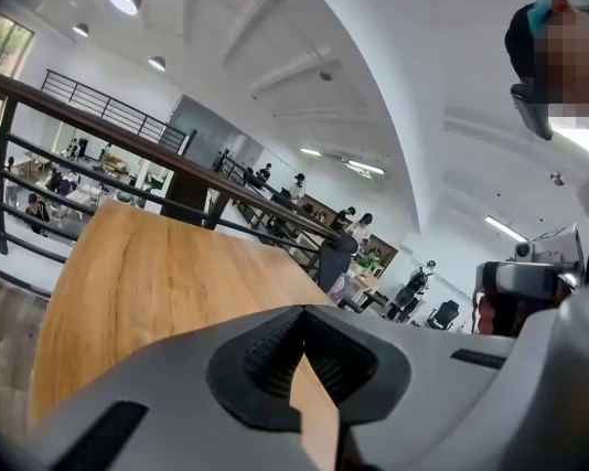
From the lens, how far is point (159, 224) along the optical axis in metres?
0.542

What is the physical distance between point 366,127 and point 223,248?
4.149 metres

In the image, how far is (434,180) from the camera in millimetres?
2603

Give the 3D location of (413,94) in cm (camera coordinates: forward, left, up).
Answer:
(113.7, -121.9, 146.3)

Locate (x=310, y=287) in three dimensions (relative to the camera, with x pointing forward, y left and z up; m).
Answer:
(0.871, -0.084, -0.279)

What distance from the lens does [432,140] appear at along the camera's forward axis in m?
1.846

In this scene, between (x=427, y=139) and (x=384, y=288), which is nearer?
(x=427, y=139)

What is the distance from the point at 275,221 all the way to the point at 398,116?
2317 mm

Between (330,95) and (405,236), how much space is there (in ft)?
13.886

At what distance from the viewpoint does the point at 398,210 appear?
4.542m

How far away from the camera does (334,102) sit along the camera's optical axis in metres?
3.079

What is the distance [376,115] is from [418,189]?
1691 millimetres

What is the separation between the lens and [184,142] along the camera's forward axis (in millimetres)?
4034

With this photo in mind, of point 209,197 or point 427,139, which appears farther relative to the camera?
point 209,197

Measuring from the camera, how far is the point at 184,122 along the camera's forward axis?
4.557m

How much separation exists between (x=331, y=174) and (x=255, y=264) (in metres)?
6.334

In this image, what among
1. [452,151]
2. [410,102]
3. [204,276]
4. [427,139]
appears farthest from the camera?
[452,151]

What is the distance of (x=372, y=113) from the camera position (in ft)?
3.921

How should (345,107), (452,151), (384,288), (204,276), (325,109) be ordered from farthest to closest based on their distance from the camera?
1. (384,288)
2. (325,109)
3. (345,107)
4. (452,151)
5. (204,276)

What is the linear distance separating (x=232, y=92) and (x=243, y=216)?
472.3 centimetres

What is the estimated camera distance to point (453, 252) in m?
3.320

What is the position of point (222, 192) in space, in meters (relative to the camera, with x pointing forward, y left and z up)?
(0.821, 0.380, 0.222)

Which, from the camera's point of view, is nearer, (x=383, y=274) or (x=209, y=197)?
(x=383, y=274)
